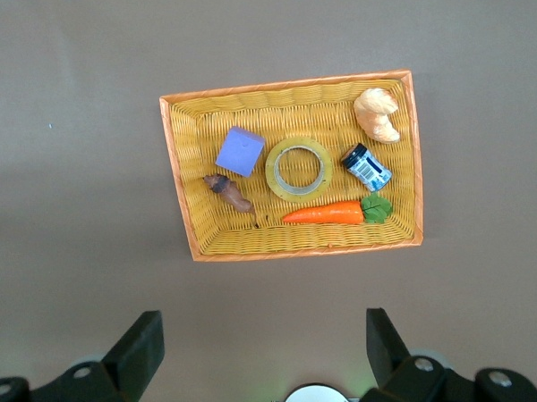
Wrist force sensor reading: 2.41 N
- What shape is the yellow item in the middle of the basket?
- a ring
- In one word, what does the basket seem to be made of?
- wicker
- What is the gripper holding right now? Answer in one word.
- nothing
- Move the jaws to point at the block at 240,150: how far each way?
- left by 6.2 centimeters, up by 7.5 centimeters
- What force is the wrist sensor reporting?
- 2.41 N
